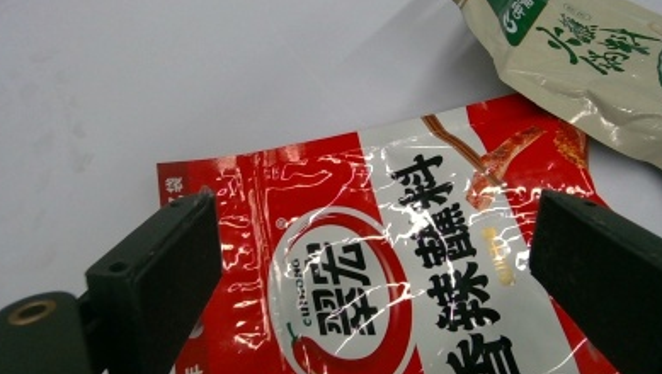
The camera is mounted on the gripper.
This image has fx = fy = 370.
Of the two, the spot at pixel (251, 150) and the spot at pixel (465, 293), the farther is the spot at pixel (251, 150).
Of the two, the spot at pixel (97, 29) and the spot at pixel (473, 102), the farther is the spot at pixel (97, 29).
Of the two, the spot at pixel (552, 72) and the spot at pixel (365, 21), the farther is the spot at pixel (365, 21).
The distance between the lens and the spot at pixel (186, 221) is 0.081 meters.
